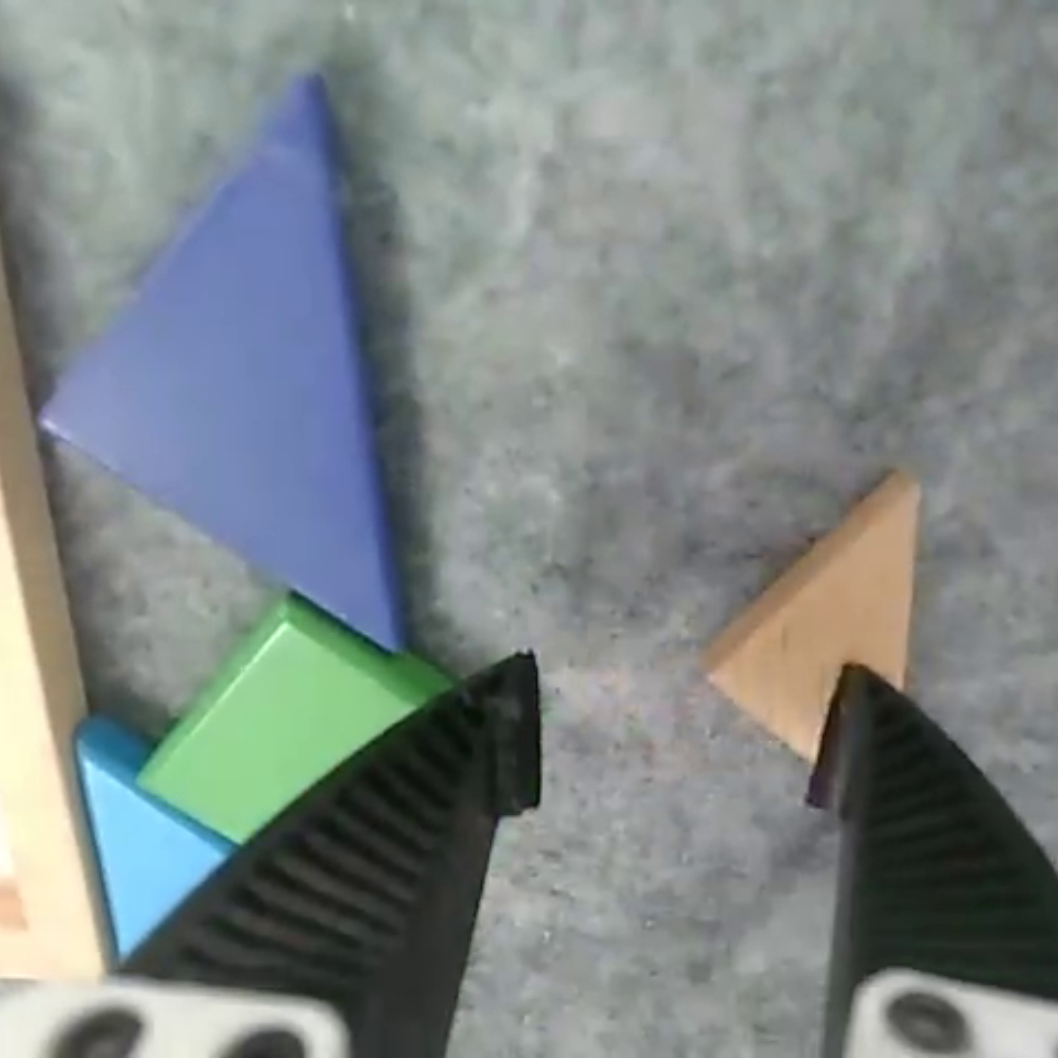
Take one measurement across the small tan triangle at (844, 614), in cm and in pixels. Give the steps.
Actual size ≈ 2.0 cm
Edge pixels: (796, 562), (902, 677)
Size in pixels = sqrt((902 - 796)^2 + (677 - 562)^2) = 156 px
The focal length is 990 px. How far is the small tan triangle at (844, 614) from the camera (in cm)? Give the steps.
Depth = focal length * actual size / size in pixels = 990 * 2.0 / 156 = 12.7 cm
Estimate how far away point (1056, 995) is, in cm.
7.8
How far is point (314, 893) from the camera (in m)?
0.09
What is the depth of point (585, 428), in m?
0.12
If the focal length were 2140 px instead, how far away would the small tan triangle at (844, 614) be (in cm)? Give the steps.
Depth = focal length * actual size / size in pixels = 2140 * 2.0 / 156 = 27.4 cm
